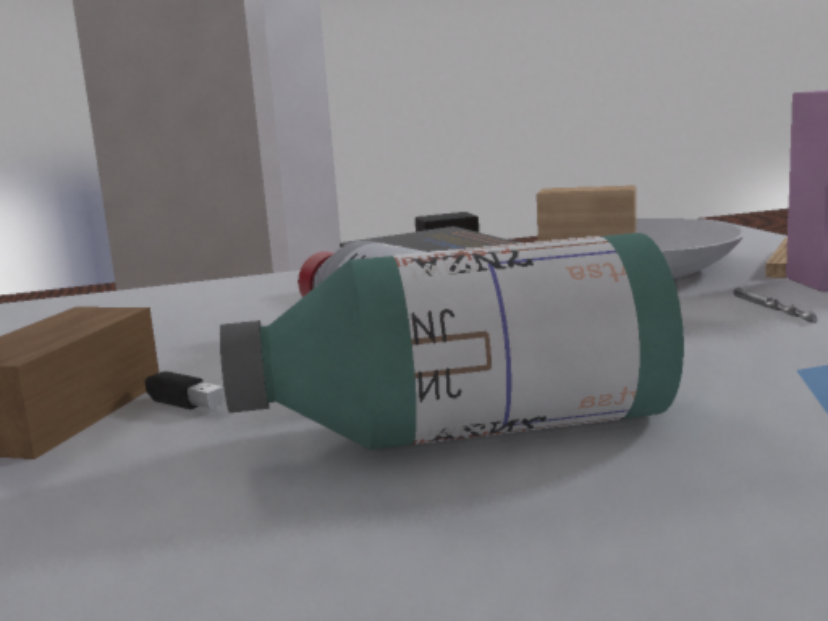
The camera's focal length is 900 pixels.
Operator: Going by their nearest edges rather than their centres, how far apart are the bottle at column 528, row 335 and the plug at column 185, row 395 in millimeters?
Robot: 39
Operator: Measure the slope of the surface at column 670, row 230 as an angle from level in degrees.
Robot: 48
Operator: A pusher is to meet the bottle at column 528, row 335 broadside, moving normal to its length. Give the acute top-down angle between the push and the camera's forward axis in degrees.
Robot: 9
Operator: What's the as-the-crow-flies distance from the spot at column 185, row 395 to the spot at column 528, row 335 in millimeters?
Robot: 150
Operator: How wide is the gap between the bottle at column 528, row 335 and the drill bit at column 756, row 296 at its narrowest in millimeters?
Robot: 126
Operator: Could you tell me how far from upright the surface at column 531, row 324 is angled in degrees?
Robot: 22
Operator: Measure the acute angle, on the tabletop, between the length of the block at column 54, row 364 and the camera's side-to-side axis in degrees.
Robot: 74
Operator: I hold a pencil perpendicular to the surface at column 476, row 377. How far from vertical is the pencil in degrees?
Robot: 86
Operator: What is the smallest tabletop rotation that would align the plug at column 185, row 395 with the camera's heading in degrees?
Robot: 53
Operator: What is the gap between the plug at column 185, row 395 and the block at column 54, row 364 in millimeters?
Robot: 7
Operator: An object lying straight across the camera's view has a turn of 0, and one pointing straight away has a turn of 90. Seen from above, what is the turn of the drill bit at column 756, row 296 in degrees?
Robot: 76
